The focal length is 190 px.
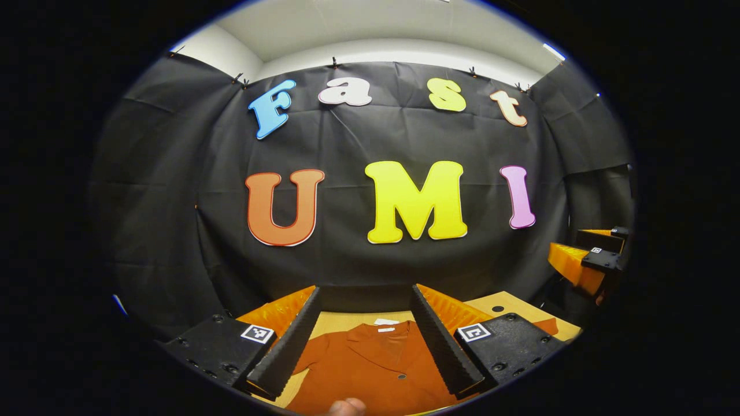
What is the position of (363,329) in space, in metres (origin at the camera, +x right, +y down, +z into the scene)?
(-0.020, 0.439, 0.509)

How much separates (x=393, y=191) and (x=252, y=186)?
516mm

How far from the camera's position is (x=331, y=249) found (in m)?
0.58

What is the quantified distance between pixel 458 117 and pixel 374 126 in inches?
14.58

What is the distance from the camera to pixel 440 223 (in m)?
0.58

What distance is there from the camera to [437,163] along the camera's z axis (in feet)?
1.94

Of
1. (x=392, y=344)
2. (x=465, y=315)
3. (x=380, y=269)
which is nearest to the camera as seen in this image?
(x=465, y=315)

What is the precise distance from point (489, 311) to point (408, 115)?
2.927ft

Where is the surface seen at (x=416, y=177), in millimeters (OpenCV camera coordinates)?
(156, -140, 594)

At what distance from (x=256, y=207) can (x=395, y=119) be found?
63.1 cm

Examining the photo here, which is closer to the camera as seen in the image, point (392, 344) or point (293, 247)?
point (392, 344)

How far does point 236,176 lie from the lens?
0.59 m

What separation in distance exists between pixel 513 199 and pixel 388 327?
70.2cm

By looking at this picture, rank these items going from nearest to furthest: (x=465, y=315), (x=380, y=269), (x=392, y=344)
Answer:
(x=465, y=315) → (x=392, y=344) → (x=380, y=269)

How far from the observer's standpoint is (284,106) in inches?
23.70

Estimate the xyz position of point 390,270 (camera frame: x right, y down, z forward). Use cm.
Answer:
(6.7, 20.6, 57.5)

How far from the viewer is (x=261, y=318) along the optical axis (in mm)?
79

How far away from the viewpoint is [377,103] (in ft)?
2.01

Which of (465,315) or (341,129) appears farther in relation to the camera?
(341,129)

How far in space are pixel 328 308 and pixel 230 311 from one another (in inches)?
19.07

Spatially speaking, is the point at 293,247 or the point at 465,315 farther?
the point at 293,247

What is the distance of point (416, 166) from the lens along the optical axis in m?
0.60

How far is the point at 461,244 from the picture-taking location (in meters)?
0.57
